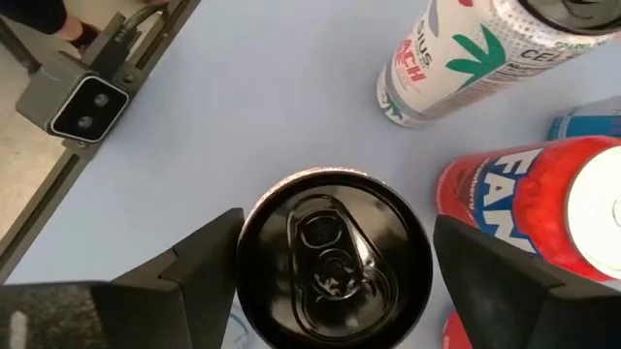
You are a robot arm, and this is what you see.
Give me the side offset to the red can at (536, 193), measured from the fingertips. With respect to the gripper tips, the lateral displacement of the red can at (536, 193) is 86 millimeters right.
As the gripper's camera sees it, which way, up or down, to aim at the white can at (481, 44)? From the wrist cam's viewpoint, getting the tool on the white can at (481, 44) means going up.
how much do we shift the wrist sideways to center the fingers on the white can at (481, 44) The lateral offset of the white can at (481, 44) from the gripper fingertips is 49 millimeters right.
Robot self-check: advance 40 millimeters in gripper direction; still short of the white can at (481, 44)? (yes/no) no
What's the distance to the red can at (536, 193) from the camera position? The camera sees the red can at (536, 193) at a depth of 135 millimeters.
